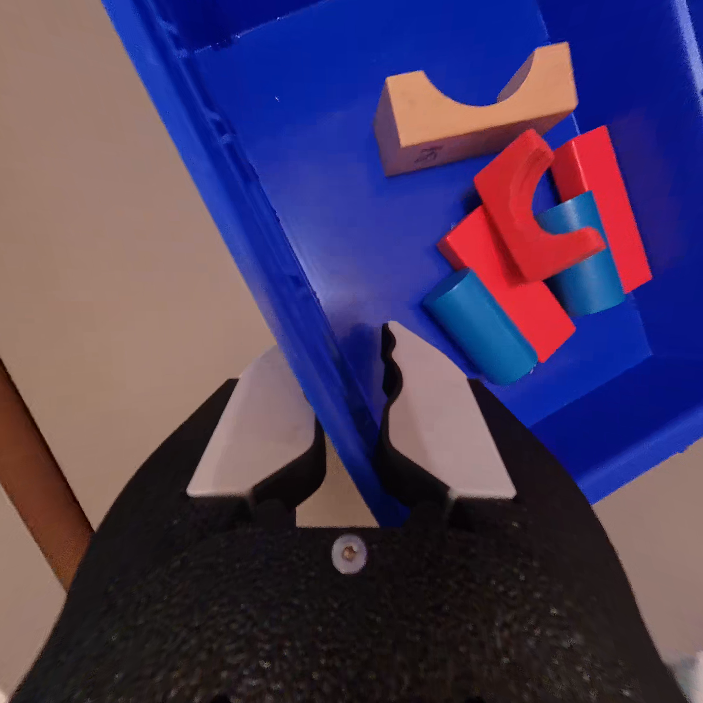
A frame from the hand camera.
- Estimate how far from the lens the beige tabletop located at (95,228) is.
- 17.3 cm
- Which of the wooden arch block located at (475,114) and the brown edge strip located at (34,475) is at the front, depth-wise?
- The wooden arch block
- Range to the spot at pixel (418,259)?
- 16.8 cm
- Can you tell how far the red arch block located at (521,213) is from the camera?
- 13.9 cm
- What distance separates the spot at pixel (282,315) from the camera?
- 7.4 cm
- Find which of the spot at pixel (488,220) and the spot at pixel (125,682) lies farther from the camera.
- The spot at pixel (488,220)
